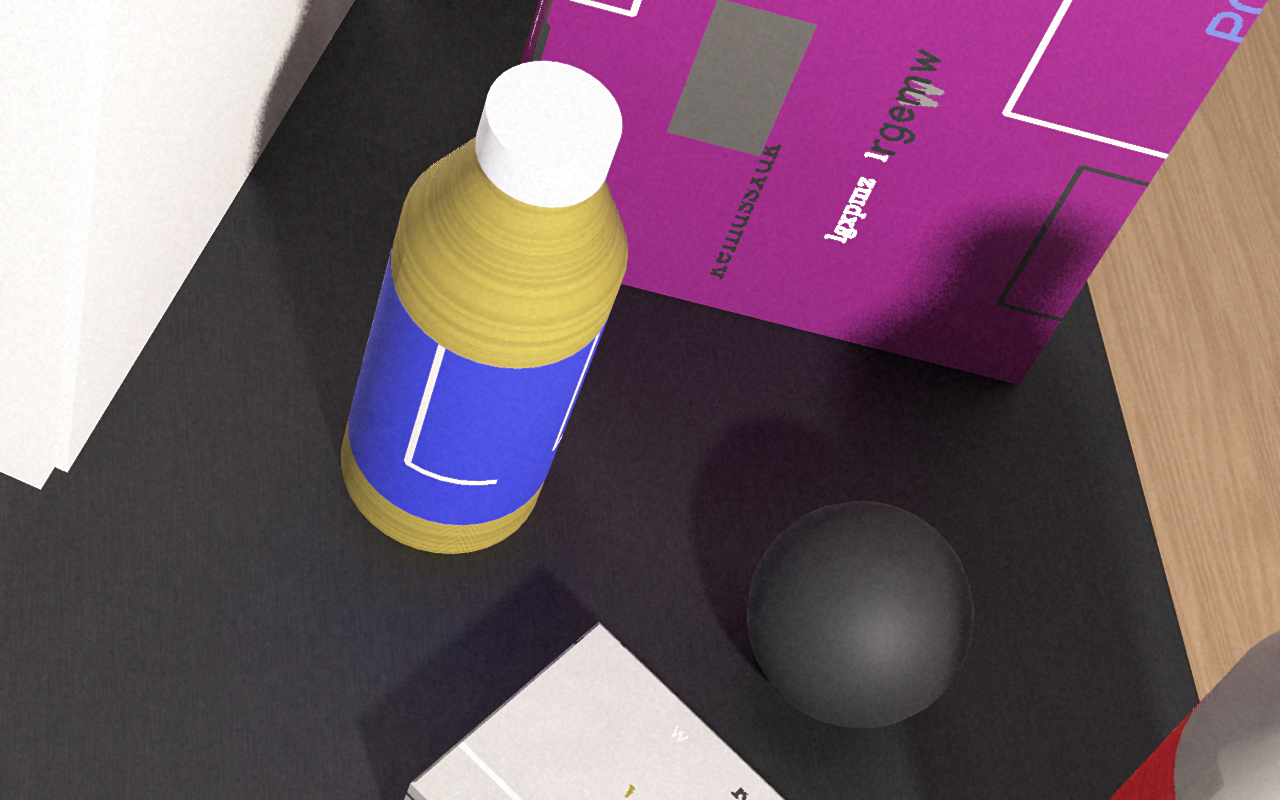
The distance from the camera to the spot at pixel 1142,635 is 69 cm.
Straight-line distance, the ball seen at 860,614 to the spot at pixel 560,85: 15 cm.
Between the spot at pixel 570,199 and the spot at pixel 165,291, the nearer to the camera turns out to be the spot at pixel 570,199.
For the spot at pixel 441,288 versus the spot at pixel 655,492, closer to the camera is the spot at pixel 441,288.
